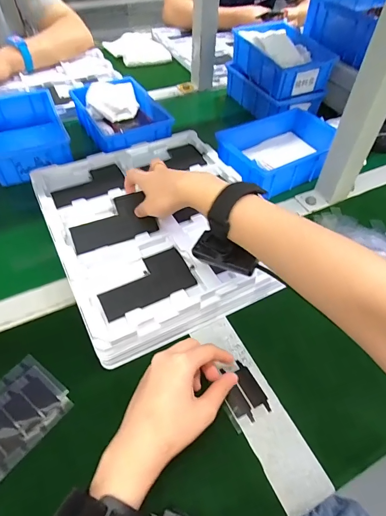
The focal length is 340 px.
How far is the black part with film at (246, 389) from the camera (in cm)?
36.0
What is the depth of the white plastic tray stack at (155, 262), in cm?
47.1
